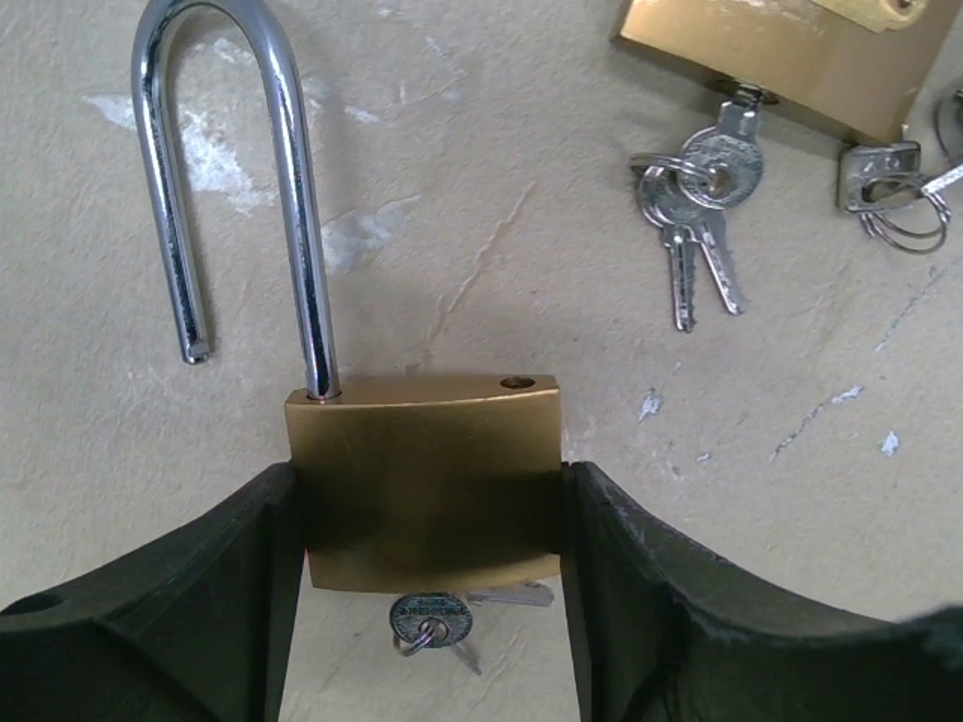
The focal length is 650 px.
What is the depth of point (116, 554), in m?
0.175
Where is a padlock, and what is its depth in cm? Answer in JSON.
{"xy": [425, 452], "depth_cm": 13.9}
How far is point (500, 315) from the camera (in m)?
0.159
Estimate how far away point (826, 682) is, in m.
0.047
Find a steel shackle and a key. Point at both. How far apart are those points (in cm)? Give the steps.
Steel shackle: pixel (164, 181), depth ≈ 14.3 cm
Key: pixel (723, 149), depth ≈ 14.3 cm
Offset across the image ≈ 12.5 cm
Depth offset = 14.3 − 14.3 = 0.0 cm
Straight-line distance = √(offset across the image² + depth offset²) = √(12.5² + 0.0²) = 12.5 cm
